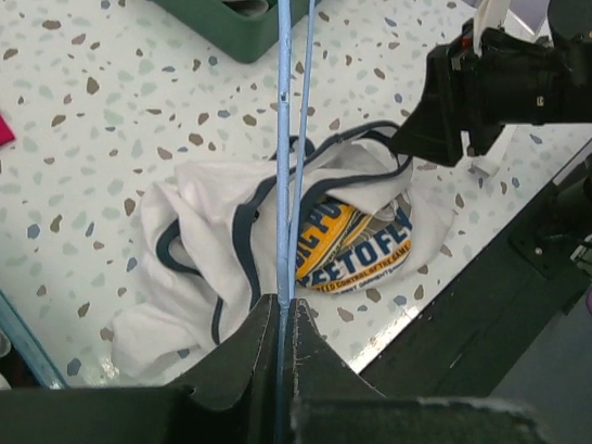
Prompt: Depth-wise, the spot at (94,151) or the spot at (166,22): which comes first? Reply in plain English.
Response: It's the spot at (94,151).

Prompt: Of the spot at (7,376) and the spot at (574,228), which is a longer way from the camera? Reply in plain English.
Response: The spot at (574,228), by depth.

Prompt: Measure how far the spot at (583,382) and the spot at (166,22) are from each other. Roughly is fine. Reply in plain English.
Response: I'd say 682 millimeters.

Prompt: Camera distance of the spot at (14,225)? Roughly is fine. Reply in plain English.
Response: It's about 437 millimeters away.

